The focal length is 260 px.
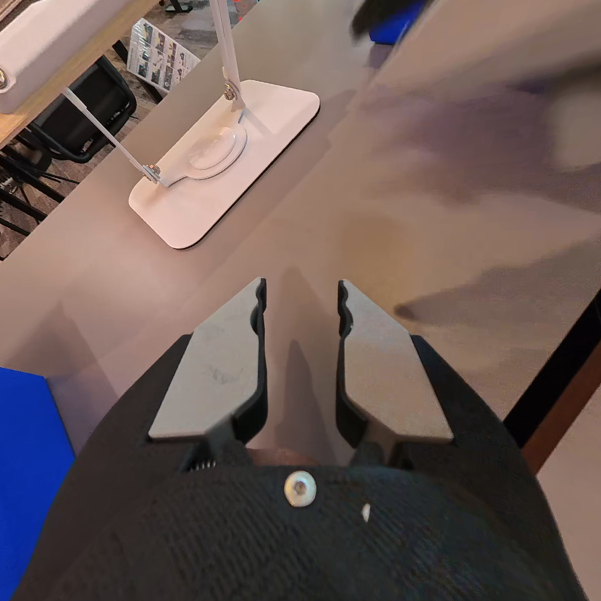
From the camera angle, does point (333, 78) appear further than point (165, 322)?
Yes

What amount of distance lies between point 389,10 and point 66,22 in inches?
6.69

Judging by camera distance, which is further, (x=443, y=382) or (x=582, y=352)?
(x=582, y=352)

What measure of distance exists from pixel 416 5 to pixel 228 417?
13.1 cm

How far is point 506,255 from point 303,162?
0.622 ft

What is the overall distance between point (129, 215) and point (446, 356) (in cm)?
37.2

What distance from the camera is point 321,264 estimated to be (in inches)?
8.12

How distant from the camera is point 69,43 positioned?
5.86 inches

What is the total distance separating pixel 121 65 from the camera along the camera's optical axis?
113.67 inches

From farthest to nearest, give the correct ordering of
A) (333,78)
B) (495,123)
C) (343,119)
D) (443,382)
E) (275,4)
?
(275,4), (333,78), (343,119), (495,123), (443,382)

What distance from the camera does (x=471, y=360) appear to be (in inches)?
5.77

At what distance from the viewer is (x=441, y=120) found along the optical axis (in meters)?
0.220

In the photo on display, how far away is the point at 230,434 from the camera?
67 mm

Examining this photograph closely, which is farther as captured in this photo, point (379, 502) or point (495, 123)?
point (495, 123)

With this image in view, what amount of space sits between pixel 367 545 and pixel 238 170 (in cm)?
31.1

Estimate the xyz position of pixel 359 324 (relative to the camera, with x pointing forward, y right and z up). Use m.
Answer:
(0.098, 0.022, -0.009)

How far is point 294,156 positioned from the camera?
268 millimetres

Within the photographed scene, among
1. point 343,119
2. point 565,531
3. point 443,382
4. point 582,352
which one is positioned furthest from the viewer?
point 343,119

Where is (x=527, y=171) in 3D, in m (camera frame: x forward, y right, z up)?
(0.178, 0.153, 0.087)

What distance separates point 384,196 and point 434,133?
0.227 ft

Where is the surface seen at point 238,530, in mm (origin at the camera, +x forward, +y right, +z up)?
(44, -10, -39)

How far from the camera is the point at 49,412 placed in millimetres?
230

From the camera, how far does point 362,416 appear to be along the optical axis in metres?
0.067
